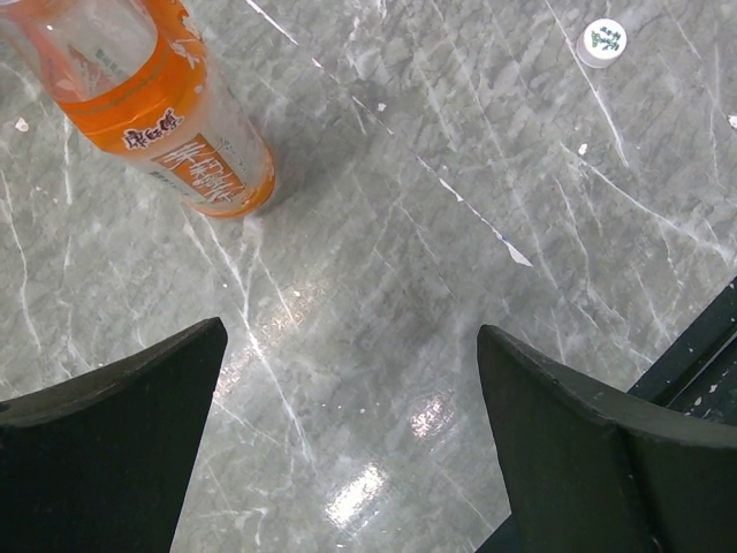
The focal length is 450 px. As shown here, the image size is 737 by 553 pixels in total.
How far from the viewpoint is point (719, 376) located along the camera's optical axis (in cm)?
29.8

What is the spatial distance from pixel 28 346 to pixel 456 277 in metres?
0.300

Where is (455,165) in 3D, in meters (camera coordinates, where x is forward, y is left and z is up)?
(0.311, -0.061, 0.079)

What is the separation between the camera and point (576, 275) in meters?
0.304

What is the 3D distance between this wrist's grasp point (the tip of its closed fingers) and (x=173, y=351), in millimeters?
56

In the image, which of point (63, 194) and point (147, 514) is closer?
point (147, 514)

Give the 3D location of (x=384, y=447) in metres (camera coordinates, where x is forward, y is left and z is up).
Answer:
(0.300, -0.011, -0.112)

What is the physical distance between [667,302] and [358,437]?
227 mm

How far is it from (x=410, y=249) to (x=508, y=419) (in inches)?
7.90

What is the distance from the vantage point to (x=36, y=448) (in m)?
0.067

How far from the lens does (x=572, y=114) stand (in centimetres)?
31.2

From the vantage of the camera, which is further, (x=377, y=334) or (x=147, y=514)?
(x=377, y=334)

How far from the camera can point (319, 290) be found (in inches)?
12.11

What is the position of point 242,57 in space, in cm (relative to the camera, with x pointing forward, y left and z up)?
(32.0, 8.9, 15.9)

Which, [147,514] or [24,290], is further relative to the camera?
[24,290]

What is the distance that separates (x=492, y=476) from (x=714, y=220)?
9.07 inches

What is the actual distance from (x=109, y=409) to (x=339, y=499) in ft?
0.811

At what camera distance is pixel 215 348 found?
0.144 meters

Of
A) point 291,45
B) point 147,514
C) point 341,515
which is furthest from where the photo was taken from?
point 291,45

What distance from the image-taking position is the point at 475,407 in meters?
0.300

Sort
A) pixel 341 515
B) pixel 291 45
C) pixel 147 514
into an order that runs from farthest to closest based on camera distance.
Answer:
pixel 291 45 > pixel 341 515 > pixel 147 514

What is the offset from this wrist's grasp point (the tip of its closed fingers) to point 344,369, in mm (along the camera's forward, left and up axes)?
(155, 9, -43)

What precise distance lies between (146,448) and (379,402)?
0.215m

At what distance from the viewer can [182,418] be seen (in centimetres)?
11.8

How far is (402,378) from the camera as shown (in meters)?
0.303

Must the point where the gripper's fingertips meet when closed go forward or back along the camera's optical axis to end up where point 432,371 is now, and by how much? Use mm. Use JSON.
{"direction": "forward", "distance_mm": 153}

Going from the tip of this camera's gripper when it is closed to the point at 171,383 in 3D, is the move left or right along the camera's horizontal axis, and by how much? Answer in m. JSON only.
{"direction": "left", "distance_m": 0.043}
